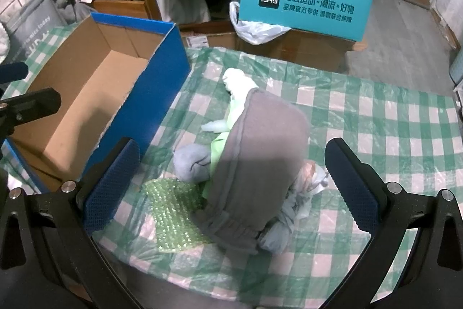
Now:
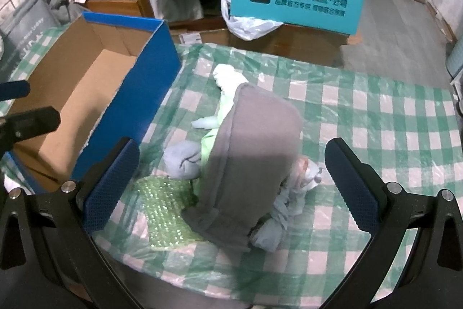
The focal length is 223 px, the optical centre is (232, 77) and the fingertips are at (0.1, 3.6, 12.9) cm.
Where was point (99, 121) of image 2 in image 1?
[110, 124]
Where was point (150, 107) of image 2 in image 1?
[159, 110]
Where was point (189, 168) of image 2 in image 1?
[198, 171]
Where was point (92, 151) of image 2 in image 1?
[100, 154]
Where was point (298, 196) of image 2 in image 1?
[305, 200]
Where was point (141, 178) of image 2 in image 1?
[150, 180]
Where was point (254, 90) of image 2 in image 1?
[263, 95]
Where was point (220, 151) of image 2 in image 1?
[230, 155]
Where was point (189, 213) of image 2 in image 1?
[198, 215]
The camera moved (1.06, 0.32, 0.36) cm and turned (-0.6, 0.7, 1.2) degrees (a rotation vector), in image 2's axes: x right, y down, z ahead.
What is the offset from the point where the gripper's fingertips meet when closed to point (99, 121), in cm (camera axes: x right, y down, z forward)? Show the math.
Same point in image 1: (110, 124)
Lens distortion: too large to triangulate
Estimated depth ≈ 21.8 cm
Right of the camera ≈ -15.2 cm
Down from the camera ≈ 5.1 cm
Offset = (right, down, depth) − fingertips = (-15.2, 5.1, 21.8) − (0.1, 3.6, 12.9) = (-15.3, 1.5, 8.9) cm
If I closed now, would that point be between the fingertips? no
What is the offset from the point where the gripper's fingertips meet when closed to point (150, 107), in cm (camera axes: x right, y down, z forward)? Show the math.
Same point in image 1: (159, 110)
Lens distortion: small
Corrected for the turn = (159, 110) rotated by (0.6, -0.7, -1.2) degrees = (157, 109)
Shift in x = 157 − 150 = 7 px, too small to triangulate
Estimated depth ≈ 32.7 cm
Right of the camera ≈ -12.8 cm
Down from the camera ≈ 4.7 cm
Offset = (right, down, depth) − fingertips = (-12.8, 4.7, 32.7) − (0.1, 3.6, 12.9) = (-12.9, 1.1, 19.8) cm
If I closed now, would that point be between the fingertips? no
